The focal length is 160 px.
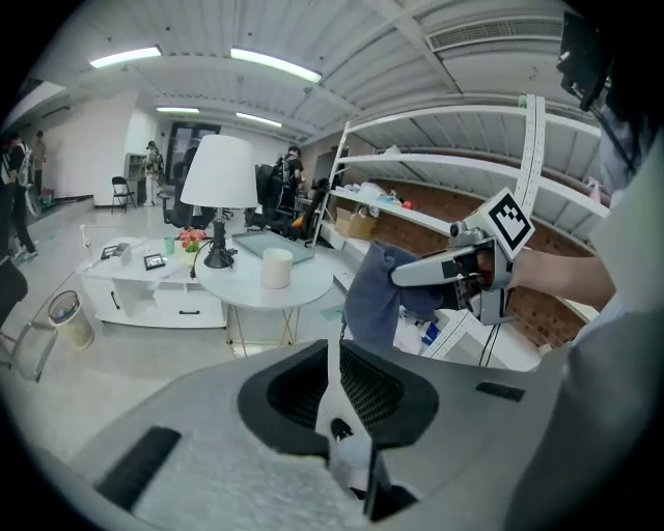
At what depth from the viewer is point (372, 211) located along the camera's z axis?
1.246m

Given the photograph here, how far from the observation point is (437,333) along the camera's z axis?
1.098 metres

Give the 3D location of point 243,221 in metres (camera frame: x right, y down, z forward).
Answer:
(-1.835, -0.899, 2.951)

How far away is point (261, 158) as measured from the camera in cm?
417.0

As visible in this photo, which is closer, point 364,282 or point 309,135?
point 364,282

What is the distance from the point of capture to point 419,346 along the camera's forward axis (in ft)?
3.258

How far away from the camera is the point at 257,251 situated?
0.592 m

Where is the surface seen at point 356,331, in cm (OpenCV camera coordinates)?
(3.3, 9.1, 20.1)

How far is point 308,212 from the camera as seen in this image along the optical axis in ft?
6.148

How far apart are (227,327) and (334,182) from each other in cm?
204.6

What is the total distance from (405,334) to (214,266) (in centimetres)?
125.8

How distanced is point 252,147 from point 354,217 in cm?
120.2

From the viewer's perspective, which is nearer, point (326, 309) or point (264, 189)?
point (326, 309)

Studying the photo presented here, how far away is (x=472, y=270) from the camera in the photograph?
0.142 meters

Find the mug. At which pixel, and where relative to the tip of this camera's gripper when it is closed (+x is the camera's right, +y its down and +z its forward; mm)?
(276,267), offset (-152, -47, 287)

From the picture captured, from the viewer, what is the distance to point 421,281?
165 mm

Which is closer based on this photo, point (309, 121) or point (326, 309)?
point (326, 309)

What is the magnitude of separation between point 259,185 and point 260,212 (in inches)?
15.22
